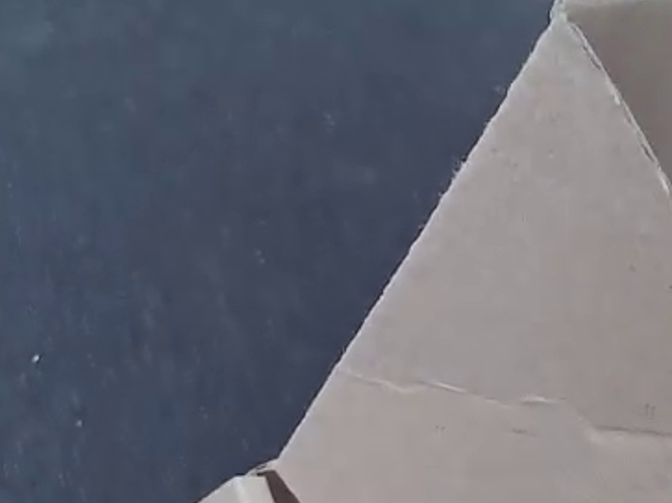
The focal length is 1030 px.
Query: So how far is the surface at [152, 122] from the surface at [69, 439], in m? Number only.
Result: 0.106
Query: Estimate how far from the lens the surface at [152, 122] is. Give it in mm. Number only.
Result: 320
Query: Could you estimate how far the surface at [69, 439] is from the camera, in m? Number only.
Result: 0.272
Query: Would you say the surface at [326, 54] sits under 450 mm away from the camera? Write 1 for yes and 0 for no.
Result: 1
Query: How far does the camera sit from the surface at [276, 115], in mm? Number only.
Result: 336
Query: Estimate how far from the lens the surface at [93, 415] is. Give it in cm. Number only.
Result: 27.7
